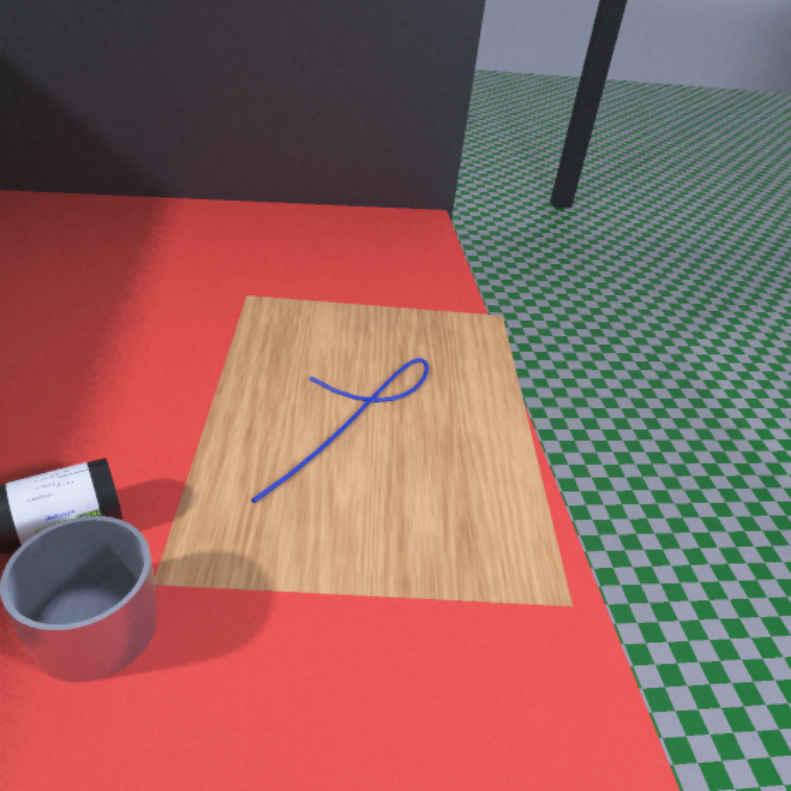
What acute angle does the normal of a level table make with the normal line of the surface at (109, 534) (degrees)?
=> 89
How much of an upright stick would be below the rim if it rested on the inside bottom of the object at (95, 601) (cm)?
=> 6.2
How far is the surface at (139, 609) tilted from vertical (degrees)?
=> 2
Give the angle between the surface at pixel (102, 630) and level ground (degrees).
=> 89
